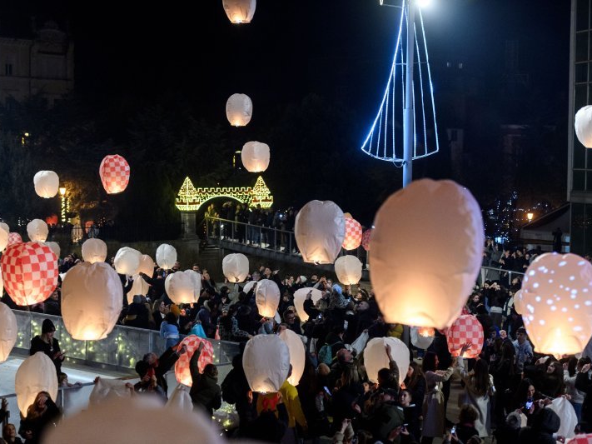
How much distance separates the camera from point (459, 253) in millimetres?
6337

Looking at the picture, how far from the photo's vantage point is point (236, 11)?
16092 mm

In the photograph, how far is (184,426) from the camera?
325 centimetres

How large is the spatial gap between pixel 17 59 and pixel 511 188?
29.0 metres

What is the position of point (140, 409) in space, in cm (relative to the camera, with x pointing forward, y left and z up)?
(329, 54, -65)

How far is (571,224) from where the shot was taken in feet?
94.9

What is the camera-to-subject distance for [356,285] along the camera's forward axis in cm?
2371

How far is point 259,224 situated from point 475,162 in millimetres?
25652

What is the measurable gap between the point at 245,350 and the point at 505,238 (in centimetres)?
2923

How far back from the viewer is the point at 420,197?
633 centimetres

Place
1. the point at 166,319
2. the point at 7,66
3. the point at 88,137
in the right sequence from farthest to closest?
the point at 7,66
the point at 88,137
the point at 166,319

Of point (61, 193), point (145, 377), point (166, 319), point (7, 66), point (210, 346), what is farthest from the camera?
point (7, 66)

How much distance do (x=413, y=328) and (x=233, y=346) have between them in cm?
334

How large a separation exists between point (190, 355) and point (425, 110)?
42.0 m

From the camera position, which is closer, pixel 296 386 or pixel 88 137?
pixel 296 386

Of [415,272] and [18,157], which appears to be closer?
[415,272]

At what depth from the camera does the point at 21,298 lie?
494 inches

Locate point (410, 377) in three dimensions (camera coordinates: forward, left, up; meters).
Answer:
(10.23, -1.23, -1.68)

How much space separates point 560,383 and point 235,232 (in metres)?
21.7

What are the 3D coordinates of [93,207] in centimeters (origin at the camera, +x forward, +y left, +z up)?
(3705, 793, 59)

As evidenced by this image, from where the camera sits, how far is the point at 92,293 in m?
10.4

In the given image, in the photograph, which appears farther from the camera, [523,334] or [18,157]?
[18,157]

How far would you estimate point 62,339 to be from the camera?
15760 millimetres
